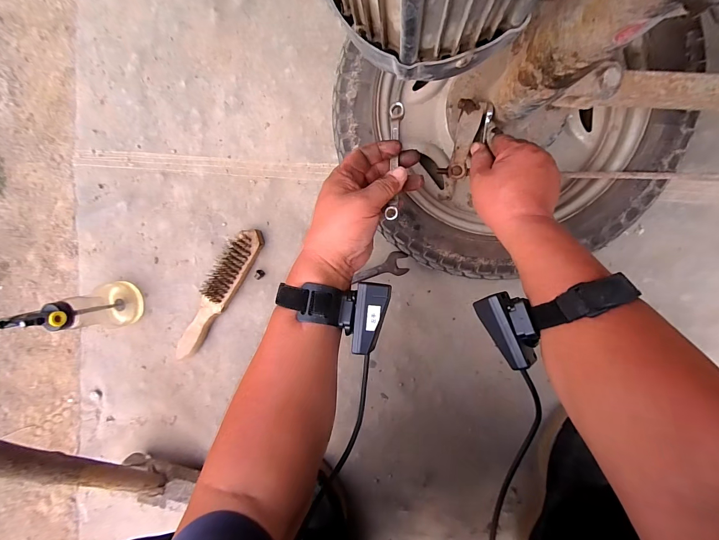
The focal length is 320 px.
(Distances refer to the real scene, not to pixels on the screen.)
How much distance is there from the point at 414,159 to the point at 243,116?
1.060 ft

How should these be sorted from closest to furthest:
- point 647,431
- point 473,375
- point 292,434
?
point 647,431, point 292,434, point 473,375

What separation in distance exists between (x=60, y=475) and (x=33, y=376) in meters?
0.419

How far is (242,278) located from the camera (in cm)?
51.9

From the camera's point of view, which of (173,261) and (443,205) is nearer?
(443,205)

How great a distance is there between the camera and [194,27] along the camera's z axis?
0.503 meters

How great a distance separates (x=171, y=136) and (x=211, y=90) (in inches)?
3.93

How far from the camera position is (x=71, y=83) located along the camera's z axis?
0.529 meters

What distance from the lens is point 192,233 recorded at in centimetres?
53.7

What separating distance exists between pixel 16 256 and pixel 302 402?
0.657 metres

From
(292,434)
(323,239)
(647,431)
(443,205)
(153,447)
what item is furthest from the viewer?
(153,447)

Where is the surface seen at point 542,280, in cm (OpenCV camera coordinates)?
(15.6, 0.9, 27.1)

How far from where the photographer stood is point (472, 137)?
374mm

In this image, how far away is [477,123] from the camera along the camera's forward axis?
0.370 m

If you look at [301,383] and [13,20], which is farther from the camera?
[13,20]

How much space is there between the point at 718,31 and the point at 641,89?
286 millimetres

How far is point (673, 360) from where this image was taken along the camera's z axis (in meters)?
0.195

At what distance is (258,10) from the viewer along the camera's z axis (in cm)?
49.5

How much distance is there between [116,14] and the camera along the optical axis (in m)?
0.510

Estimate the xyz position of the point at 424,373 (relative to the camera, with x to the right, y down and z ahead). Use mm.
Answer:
(104, 167, 512)

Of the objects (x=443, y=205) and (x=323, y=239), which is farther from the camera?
(x=443, y=205)

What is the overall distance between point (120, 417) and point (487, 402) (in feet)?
2.135

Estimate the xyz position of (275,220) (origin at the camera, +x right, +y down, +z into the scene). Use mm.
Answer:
(-137, -80, 515)
